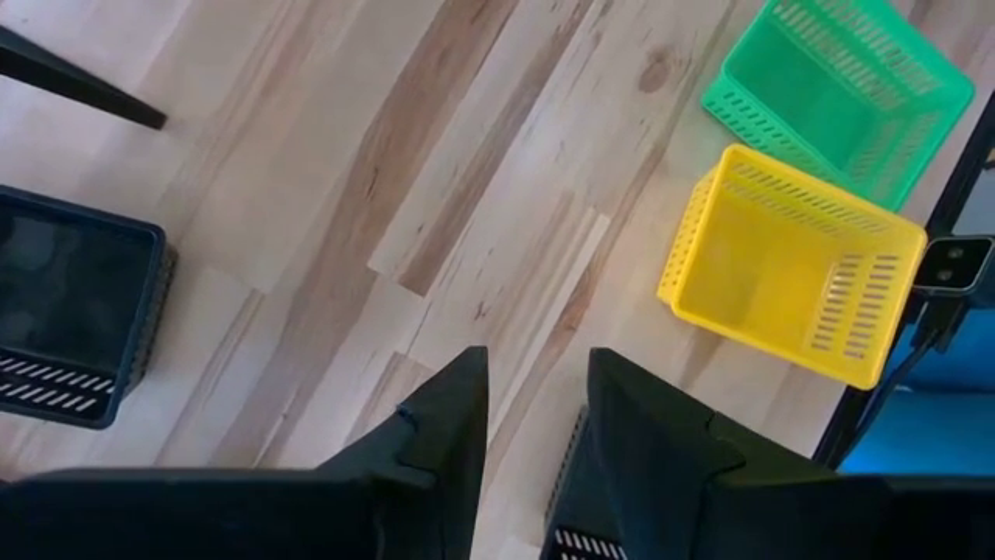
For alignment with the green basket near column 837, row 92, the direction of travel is right.
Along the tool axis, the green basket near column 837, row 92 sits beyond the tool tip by 31.5 cm.
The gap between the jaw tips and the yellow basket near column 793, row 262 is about 34.4 cm.
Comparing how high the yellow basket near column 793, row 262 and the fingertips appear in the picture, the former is higher.
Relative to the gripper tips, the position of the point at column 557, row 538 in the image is lower.
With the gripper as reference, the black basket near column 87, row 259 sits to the left.
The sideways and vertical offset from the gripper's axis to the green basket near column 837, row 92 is 24.7 cm to the right and 6.3 cm up.
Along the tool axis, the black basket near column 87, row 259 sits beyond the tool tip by 19.9 cm.
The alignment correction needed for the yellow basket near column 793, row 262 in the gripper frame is 21.0 cm to the right and 5.8 cm down.
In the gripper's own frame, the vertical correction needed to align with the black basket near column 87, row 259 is 3.6 cm down.
